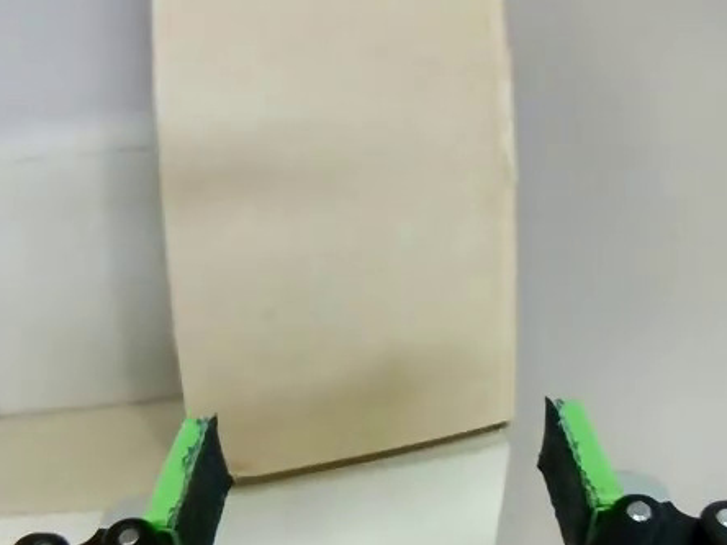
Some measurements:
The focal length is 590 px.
Prompt: Check whether the distance from the camera to the spot at pixel x=564, y=292 exceeds 200 millimetres.
Response: Yes

Prompt: What is the Euclidean distance between the spot at pixel x=478, y=463 and the spot at pixel x=344, y=179 in millimetres? Tell me briefly.
Response: Roughly 114 millimetres in a straight line.

Prompt: Given 200 millimetres, is the spot at pixel x=611, y=252 nearer the camera than that?
Response: No

Prompt: Range to the spot at pixel x=9, y=272 in millimetres? Tell me briefly.
Response: That's 243 millimetres.

